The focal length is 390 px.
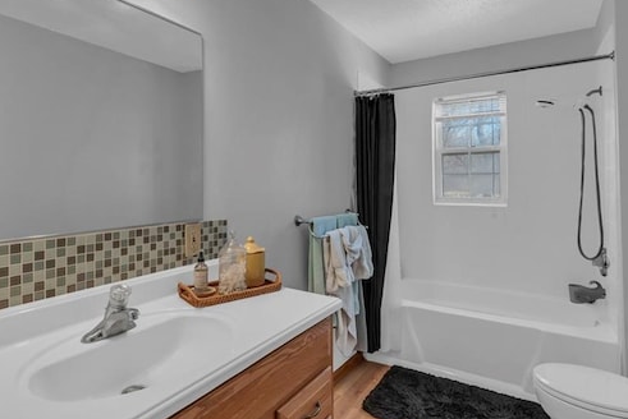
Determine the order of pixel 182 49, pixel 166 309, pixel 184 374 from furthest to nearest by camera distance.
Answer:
pixel 182 49 > pixel 166 309 > pixel 184 374

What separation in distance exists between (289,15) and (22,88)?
1.48 meters

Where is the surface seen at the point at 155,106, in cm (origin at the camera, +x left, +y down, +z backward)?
(58, -38, -136)

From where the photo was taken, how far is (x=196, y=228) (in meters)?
1.49

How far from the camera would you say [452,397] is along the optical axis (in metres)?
2.38

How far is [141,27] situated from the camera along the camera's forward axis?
1285mm

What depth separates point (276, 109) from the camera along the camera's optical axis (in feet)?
6.49

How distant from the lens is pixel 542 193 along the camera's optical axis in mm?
3045

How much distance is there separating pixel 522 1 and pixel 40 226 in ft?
9.03

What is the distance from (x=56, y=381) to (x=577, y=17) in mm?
3367

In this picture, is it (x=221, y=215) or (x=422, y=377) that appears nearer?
(x=221, y=215)

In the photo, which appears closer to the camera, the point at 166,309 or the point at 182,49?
the point at 166,309

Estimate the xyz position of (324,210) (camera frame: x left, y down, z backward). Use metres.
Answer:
(-0.06, 0.00, -2.43)

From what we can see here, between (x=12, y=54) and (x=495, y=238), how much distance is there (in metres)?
3.25

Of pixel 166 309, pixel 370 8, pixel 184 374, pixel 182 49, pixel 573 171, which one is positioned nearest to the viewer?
pixel 184 374

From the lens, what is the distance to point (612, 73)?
223 cm

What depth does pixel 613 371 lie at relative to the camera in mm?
2236

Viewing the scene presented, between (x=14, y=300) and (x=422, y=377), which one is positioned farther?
(x=422, y=377)

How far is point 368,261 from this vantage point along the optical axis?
245cm

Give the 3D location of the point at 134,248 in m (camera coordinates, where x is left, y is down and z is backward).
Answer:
(0.61, 0.13, -1.27)

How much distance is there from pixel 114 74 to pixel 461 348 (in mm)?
2506

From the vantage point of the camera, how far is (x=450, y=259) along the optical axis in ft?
11.1

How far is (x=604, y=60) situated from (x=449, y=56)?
110 centimetres
